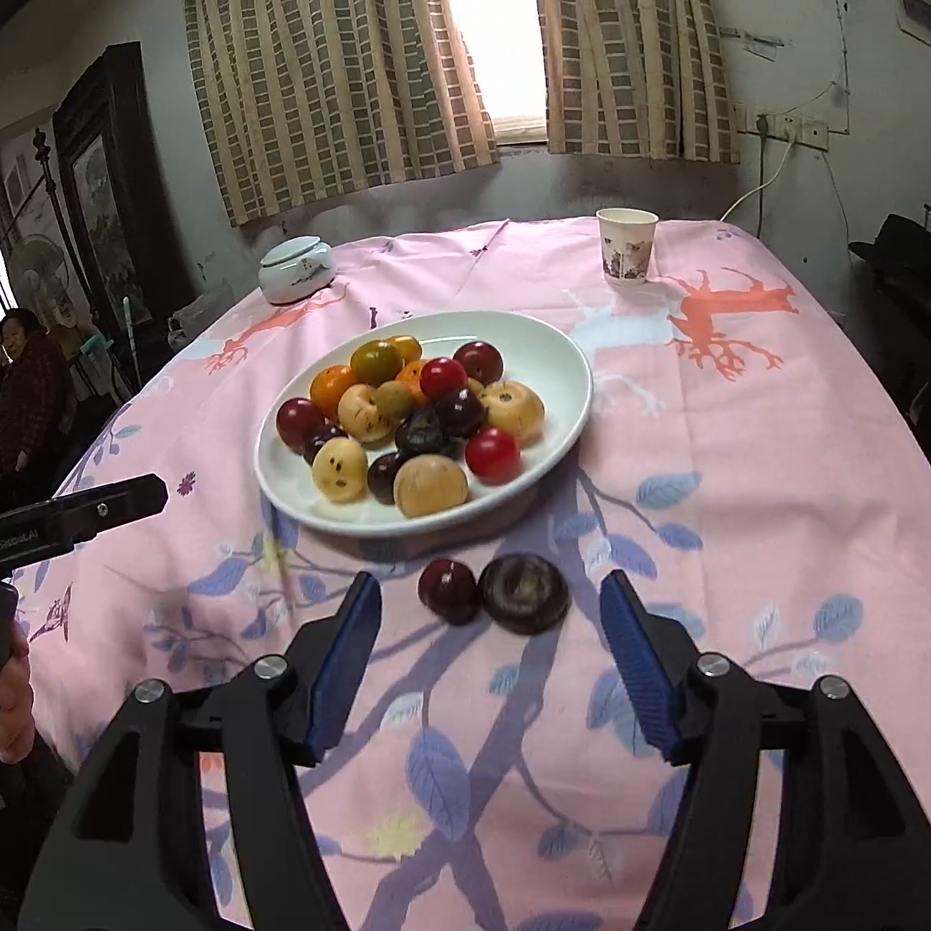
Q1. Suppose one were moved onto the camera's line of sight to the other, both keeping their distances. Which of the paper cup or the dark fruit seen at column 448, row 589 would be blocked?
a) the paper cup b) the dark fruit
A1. a

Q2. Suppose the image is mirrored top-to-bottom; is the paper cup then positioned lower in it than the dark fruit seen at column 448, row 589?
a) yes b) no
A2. a

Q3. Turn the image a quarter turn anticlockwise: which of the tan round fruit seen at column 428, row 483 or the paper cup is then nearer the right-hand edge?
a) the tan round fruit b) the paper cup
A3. a

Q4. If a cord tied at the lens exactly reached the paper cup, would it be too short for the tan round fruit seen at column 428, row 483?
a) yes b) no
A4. b

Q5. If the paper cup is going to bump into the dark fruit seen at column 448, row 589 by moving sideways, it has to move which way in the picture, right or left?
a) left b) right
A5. a

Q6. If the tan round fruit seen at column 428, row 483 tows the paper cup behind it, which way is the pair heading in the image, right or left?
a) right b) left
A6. b

